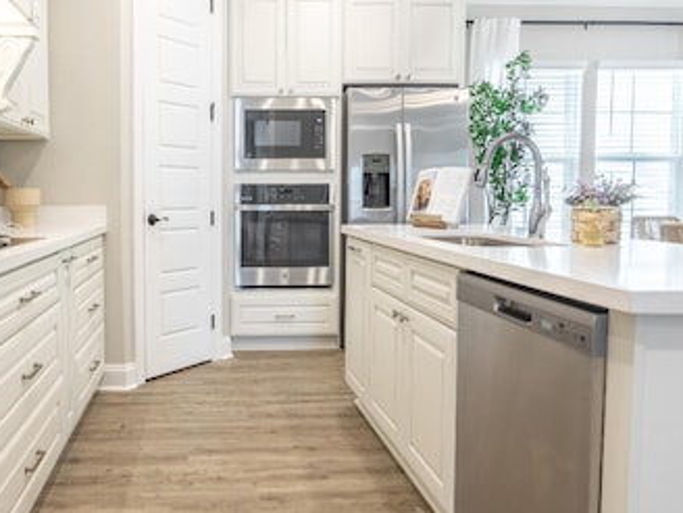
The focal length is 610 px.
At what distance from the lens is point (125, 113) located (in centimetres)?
324

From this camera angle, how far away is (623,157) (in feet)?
19.1

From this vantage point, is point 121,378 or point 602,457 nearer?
point 602,457

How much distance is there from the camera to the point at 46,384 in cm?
192

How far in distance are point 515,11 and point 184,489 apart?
4.93 m

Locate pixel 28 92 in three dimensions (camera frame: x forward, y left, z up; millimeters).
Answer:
(2646, 1489, 781)

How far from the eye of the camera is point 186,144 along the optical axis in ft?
12.0

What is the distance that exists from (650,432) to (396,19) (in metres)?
4.02

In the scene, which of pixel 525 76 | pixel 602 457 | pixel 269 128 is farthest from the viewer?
pixel 525 76

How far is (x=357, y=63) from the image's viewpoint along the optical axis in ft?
15.0

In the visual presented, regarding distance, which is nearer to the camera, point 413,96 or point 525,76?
point 413,96

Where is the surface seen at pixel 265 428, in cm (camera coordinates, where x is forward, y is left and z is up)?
(286, 38, -81)

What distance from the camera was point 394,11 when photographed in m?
4.63

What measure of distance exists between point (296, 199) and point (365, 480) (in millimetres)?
2361

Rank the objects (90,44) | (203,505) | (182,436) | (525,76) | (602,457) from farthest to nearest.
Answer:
(525,76), (90,44), (182,436), (203,505), (602,457)

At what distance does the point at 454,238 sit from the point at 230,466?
134 cm

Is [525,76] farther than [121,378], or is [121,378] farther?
[525,76]

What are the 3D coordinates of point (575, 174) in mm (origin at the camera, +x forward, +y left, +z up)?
(5776, -1954, 721)

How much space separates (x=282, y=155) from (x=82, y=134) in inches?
59.1

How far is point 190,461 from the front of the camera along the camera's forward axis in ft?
7.99

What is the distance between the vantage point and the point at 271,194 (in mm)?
4291

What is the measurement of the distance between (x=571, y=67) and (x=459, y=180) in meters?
3.24

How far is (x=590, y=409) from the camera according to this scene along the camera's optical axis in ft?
4.09
